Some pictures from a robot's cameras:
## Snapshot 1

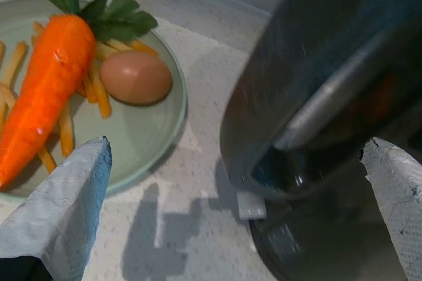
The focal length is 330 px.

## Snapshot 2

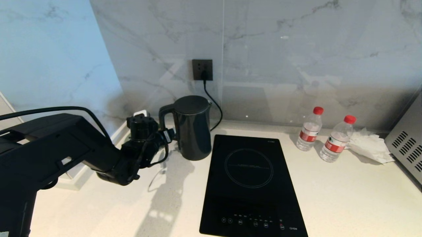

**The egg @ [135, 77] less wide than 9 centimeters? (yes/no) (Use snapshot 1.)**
yes

